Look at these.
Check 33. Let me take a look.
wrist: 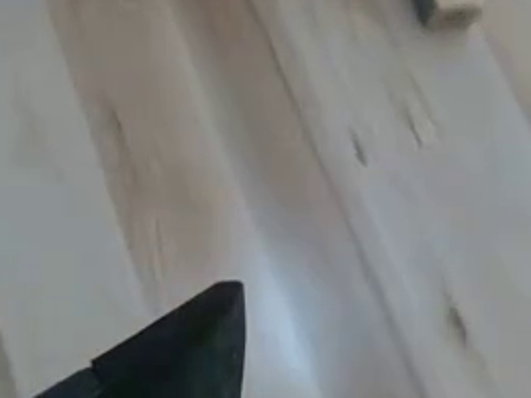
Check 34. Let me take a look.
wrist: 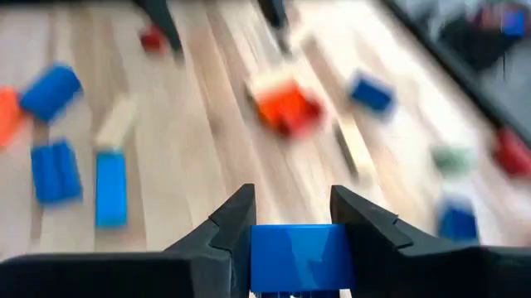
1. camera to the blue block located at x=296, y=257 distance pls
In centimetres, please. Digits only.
8.8
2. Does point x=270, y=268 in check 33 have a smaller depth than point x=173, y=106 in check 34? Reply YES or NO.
YES
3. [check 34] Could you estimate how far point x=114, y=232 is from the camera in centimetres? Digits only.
25.8
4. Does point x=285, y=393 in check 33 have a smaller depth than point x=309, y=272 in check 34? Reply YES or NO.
NO
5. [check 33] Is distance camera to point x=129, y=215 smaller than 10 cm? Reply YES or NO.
NO
